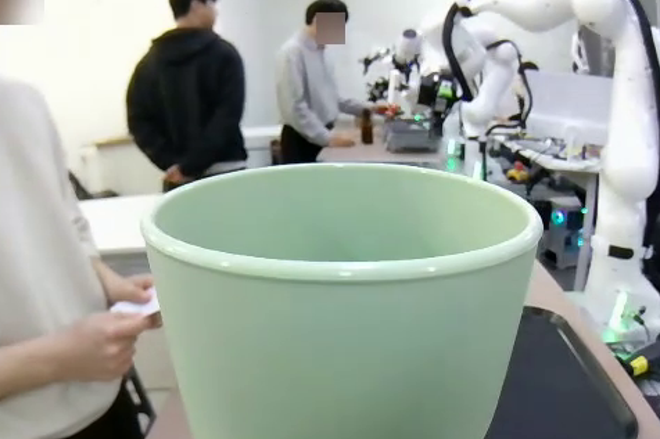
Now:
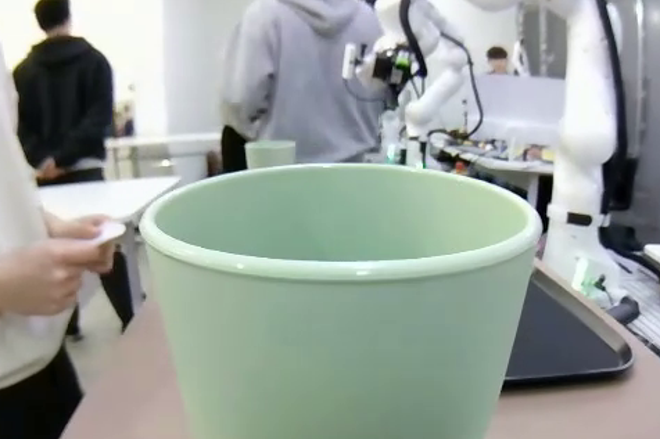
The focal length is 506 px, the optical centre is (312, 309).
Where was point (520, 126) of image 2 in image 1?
[579, 126]
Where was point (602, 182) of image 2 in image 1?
[645, 214]
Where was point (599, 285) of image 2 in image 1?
[638, 318]
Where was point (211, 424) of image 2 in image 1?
on the gripper
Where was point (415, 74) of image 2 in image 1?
[461, 99]
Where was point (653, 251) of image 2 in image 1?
out of view
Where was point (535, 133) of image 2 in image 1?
[594, 133]
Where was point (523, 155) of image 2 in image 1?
[582, 154]
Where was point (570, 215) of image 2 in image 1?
[611, 248]
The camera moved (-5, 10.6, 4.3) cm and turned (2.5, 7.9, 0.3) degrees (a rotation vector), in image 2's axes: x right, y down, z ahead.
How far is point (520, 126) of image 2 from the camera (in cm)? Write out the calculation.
Same point in image 1: (579, 126)
Lens distortion: too large to triangulate
Depth by eye ≈ 220.3 cm
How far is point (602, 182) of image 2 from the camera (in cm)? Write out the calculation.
Same point in image 1: (645, 214)
Lens distortion: too large to triangulate
Depth by eye ≈ 88.4 cm
